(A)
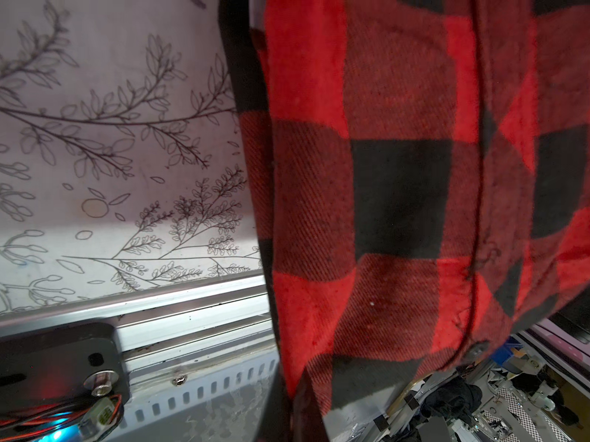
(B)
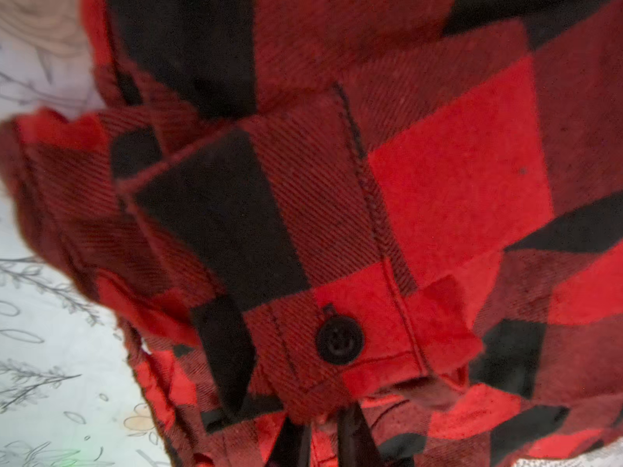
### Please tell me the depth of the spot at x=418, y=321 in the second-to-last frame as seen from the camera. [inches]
3.9 inches.

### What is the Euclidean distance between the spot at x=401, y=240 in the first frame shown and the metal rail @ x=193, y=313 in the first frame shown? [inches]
5.2 inches.

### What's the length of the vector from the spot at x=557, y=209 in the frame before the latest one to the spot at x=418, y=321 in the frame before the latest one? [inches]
3.2 inches.

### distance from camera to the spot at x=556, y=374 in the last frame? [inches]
3.6 inches.

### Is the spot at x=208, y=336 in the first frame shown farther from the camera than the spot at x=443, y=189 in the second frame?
Yep.

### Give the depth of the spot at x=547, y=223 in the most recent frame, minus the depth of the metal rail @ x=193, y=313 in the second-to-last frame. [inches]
-3.4 inches.

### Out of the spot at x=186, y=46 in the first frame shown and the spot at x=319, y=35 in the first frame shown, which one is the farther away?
The spot at x=186, y=46 in the first frame shown.

